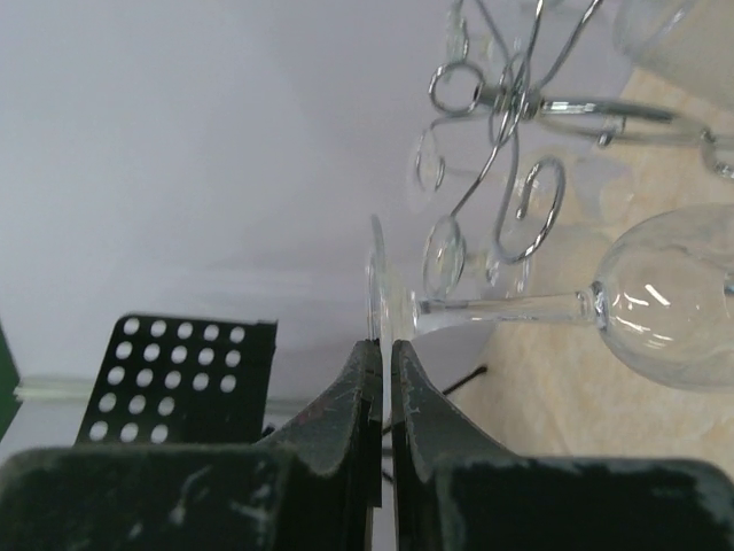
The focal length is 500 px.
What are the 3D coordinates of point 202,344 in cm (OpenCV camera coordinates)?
(-27.0, 11.5, 83.7)

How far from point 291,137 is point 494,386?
60.9 cm

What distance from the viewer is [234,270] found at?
0.899 meters

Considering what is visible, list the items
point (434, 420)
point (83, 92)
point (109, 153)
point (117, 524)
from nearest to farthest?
point (117, 524), point (434, 420), point (83, 92), point (109, 153)

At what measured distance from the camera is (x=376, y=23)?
63.4cm

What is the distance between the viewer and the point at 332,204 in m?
0.815

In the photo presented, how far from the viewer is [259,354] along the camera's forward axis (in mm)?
833

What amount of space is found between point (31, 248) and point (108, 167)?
0.225m

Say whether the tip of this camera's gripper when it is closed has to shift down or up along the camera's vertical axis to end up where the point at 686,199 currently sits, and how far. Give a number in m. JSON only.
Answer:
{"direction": "up", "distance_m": 0.110}

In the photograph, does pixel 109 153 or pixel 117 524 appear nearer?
pixel 117 524

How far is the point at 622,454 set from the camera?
597 millimetres

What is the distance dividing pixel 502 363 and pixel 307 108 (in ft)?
1.946

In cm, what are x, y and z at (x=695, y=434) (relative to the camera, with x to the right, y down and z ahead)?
(34.4, 16.6, 49.2)

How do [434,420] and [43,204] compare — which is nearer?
[434,420]

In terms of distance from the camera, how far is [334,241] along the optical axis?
0.865 meters

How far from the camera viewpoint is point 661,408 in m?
0.543

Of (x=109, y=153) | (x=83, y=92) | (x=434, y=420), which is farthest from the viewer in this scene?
(x=109, y=153)

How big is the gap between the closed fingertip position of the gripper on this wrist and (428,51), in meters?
0.606

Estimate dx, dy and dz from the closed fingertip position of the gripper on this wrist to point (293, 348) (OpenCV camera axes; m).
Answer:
(-0.157, 0.129, 0.889)

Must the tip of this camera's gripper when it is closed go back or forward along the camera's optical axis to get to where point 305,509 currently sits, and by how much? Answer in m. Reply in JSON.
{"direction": "back", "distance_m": 0.107}

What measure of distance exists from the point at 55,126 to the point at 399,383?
792 millimetres

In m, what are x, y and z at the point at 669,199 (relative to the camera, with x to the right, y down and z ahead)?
(0.366, -0.092, 0.574)

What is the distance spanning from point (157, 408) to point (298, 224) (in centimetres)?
36.0

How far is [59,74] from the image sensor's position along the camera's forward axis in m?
0.676

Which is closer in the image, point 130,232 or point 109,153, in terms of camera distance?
point 109,153

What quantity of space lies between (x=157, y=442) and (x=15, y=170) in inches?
17.86

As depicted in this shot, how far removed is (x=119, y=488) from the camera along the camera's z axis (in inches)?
1.30
